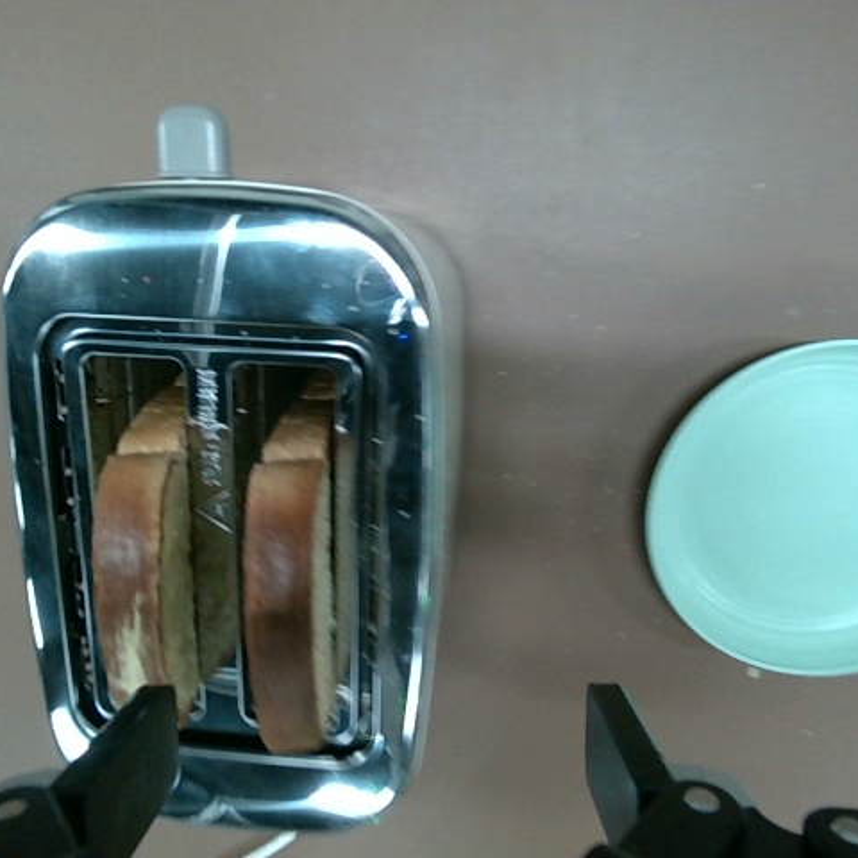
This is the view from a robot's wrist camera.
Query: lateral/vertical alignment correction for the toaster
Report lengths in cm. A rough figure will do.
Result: 6 cm to the left; 11 cm up
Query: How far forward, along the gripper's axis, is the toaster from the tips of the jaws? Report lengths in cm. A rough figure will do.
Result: Approximately 6 cm
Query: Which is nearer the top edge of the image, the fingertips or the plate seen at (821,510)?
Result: The plate seen at (821,510)
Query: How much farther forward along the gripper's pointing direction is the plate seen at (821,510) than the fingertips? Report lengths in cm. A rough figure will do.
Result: Approximately 23 cm
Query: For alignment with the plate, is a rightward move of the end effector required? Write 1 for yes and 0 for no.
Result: 1
